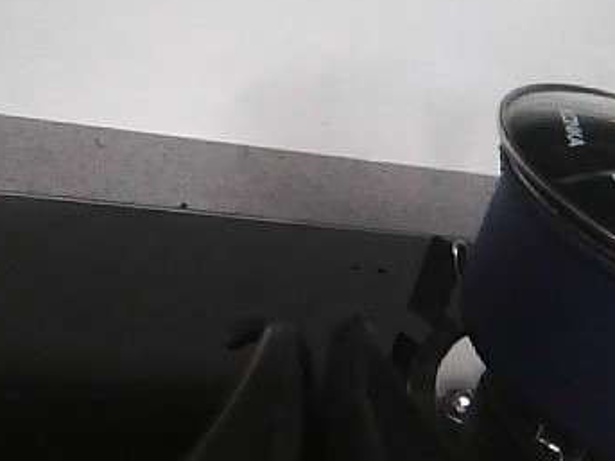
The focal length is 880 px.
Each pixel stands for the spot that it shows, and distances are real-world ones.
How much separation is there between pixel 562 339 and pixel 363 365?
0.841 ft

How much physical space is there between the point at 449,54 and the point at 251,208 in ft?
0.573

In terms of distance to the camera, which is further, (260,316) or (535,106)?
(260,316)

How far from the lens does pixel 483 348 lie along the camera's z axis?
38.7 cm

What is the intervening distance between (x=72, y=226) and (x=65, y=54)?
12.5 centimetres

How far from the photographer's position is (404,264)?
53.8 cm

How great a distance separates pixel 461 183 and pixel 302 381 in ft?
1.833

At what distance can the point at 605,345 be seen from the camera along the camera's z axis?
0.323m

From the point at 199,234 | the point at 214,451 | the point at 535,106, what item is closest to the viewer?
the point at 214,451

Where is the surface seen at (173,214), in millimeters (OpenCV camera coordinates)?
(-80, -10, 527)

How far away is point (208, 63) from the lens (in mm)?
574

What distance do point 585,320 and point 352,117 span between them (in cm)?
31.7

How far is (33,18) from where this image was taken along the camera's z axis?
1.764 feet

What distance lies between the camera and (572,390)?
34.2 cm

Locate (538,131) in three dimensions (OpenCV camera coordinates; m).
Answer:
(0.098, -0.042, 0.372)

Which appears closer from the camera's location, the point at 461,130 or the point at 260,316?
the point at 260,316

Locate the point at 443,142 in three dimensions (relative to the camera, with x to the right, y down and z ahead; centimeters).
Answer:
(10.0, -6.4, 64.0)

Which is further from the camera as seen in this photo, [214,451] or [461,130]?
[461,130]

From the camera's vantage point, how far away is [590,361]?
0.331 meters

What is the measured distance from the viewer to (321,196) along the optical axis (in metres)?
0.585

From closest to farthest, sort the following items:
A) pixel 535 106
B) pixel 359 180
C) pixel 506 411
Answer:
pixel 535 106, pixel 506 411, pixel 359 180

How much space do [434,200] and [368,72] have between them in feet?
0.328

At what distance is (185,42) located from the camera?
562 mm
